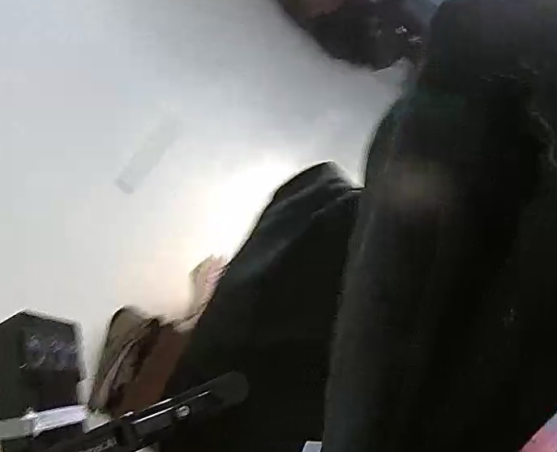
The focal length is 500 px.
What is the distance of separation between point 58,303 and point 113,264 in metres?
0.310

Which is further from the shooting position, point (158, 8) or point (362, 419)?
point (158, 8)

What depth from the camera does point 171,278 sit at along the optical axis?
221.2 centimetres

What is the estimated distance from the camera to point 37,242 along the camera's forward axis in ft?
6.896

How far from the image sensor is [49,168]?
2.173 m

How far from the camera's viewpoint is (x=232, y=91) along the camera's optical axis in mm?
2490

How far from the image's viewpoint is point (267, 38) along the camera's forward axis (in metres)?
2.598

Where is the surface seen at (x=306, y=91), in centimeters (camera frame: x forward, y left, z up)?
(259.1, -12.5, 72.1)

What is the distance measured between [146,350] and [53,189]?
3.134 ft

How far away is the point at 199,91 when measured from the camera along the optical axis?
2.449m

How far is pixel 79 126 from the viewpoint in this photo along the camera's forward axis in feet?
7.370

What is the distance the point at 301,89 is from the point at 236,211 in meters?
0.757

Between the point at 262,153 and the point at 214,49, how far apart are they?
64.6 centimetres

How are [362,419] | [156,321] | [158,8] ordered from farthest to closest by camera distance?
[158,8] → [156,321] → [362,419]

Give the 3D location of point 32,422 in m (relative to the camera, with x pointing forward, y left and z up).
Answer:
(0.246, 0.149, -0.101)

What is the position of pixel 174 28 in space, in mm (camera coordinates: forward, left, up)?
(2462, 588, 1050)

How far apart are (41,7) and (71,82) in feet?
1.651

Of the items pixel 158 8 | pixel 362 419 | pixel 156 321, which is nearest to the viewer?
pixel 362 419

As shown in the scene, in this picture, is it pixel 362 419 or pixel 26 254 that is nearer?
pixel 362 419

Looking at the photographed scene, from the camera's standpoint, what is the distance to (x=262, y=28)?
2.601 meters

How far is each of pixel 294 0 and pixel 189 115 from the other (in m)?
0.914

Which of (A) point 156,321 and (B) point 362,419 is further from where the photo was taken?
(A) point 156,321

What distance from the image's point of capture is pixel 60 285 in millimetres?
2093
